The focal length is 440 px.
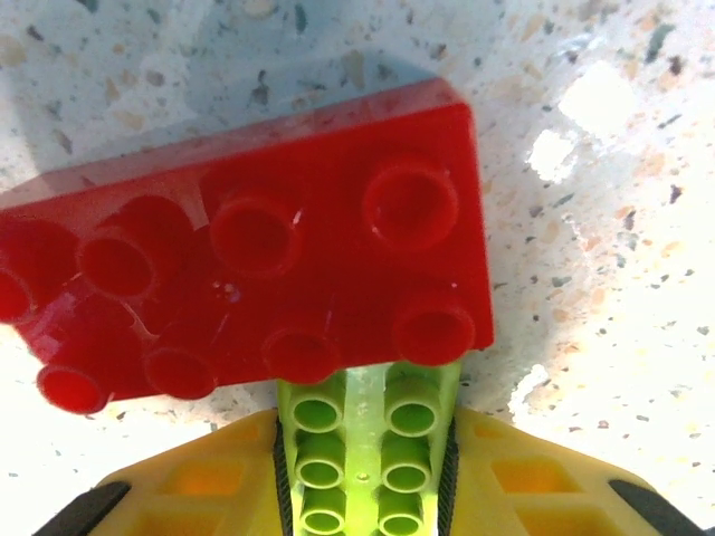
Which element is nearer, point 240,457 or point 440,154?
point 440,154

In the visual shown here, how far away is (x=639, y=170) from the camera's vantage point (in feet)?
0.208

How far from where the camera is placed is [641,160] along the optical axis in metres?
0.063

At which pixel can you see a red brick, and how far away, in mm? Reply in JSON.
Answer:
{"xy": [246, 290], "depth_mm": 54}

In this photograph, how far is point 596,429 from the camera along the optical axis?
0.092 meters

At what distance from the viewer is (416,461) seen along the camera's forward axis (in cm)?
7.8

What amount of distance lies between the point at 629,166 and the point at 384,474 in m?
0.064

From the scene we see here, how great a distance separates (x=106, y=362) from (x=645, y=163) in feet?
0.268

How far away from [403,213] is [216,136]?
0.104 feet

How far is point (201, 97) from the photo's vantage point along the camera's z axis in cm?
6.1

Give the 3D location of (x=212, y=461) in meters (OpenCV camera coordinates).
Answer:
(-0.024, 0.031, 0.070)

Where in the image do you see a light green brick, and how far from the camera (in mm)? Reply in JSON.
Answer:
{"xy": [363, 458], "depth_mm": 83}

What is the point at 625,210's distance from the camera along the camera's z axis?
0.067 meters

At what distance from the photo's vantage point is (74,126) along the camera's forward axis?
0.208 feet

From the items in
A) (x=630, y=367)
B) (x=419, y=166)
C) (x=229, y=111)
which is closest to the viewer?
(x=419, y=166)

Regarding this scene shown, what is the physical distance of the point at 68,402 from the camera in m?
0.062

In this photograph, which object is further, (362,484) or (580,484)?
(362,484)

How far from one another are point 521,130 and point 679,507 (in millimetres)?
105

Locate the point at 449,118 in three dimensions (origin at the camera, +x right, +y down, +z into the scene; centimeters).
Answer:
(0.9, -1.5, 4.3)
